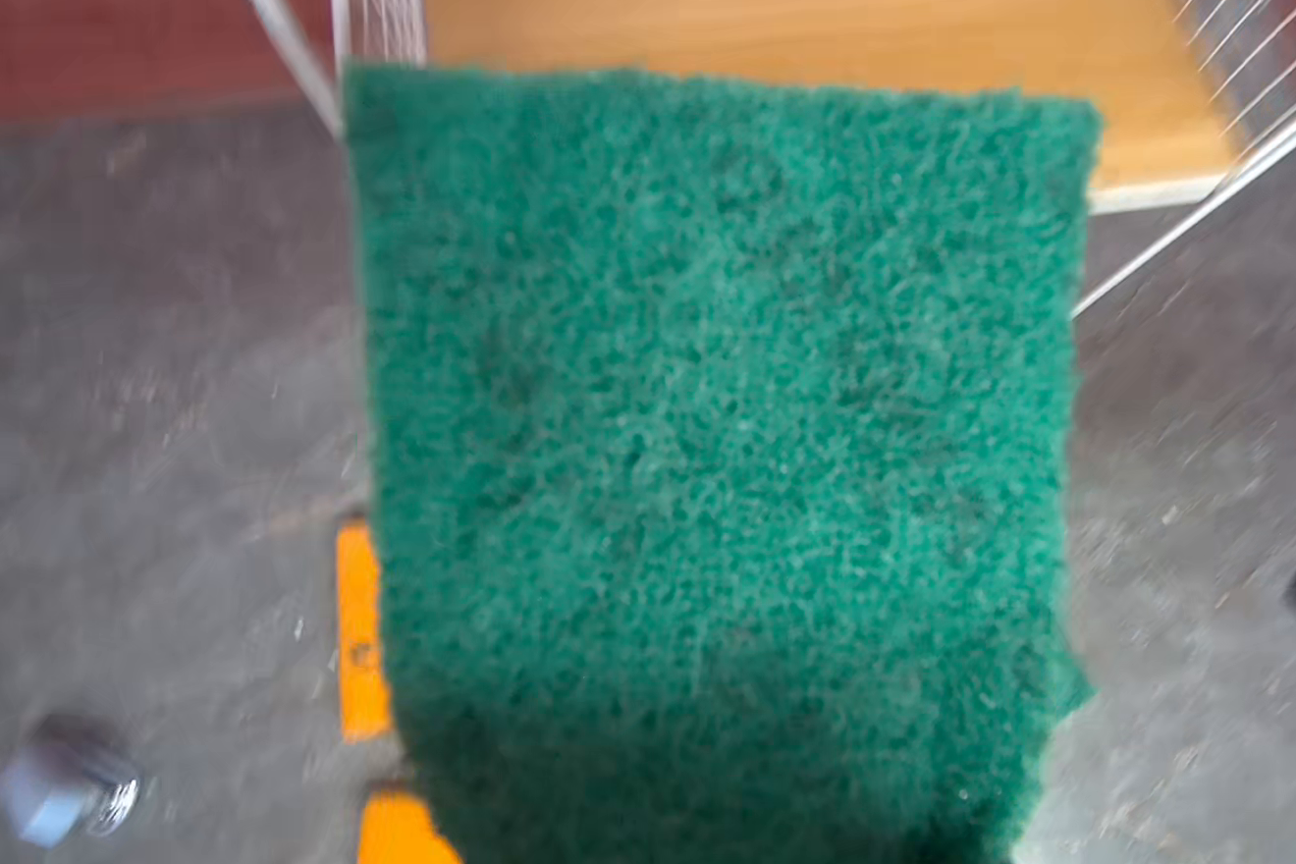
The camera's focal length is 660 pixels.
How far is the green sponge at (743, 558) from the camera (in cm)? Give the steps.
Actual span: about 6.8 cm
Opposite edges: (379, 553), (1060, 564)
Span in the image = sqrt((1060 - 379)^2 + (564 - 553)^2) = 681 px
Depth = focal length * actual span / span in the image = 660 * 6.8 / 681 = 6.6 cm
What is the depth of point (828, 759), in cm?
7.0
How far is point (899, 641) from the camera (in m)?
0.069
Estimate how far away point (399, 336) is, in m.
0.059
